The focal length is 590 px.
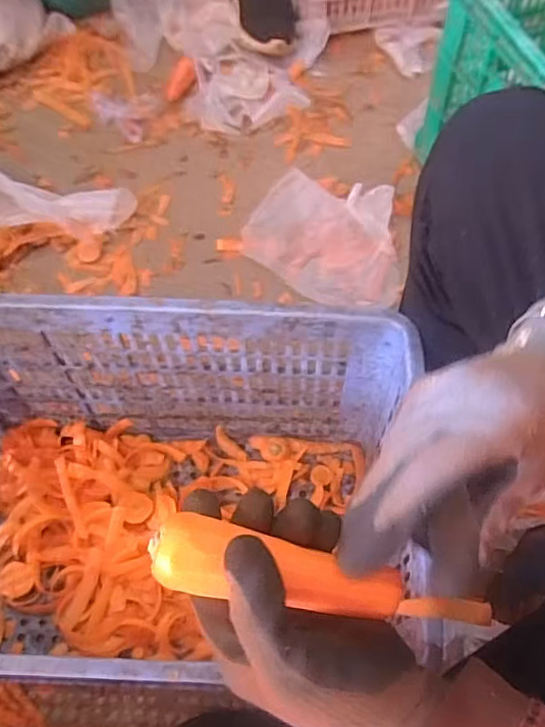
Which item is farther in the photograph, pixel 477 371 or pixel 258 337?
pixel 258 337

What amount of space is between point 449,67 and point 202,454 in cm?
63.1

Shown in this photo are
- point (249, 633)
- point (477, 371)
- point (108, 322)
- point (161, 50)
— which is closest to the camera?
point (249, 633)

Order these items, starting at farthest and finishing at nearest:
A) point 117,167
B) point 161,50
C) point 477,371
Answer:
1. point 161,50
2. point 117,167
3. point 477,371

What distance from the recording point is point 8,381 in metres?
0.69

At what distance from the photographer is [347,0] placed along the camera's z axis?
1.18m

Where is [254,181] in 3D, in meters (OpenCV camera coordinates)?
(-0.030, -0.270, 1.045)

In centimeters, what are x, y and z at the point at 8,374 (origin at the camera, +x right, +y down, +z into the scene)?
(-29.7, 2.0, 68.0)

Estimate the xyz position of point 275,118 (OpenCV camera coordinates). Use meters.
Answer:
(0.004, -0.387, 1.123)

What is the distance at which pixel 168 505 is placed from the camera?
70.7 cm

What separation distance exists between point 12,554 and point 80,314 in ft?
1.06

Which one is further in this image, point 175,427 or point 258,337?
point 175,427

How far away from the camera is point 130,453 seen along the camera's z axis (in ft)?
2.48

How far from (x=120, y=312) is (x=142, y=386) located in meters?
0.13

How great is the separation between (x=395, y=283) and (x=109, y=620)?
62.3cm

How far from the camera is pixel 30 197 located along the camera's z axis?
0.97 meters

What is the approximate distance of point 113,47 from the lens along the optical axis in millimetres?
1210

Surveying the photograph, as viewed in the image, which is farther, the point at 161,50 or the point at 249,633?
the point at 161,50

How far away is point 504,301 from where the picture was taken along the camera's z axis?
43.0cm

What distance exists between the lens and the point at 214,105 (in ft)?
3.69

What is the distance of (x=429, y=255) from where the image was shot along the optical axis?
0.49 metres

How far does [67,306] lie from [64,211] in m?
0.43

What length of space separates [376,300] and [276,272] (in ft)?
0.51
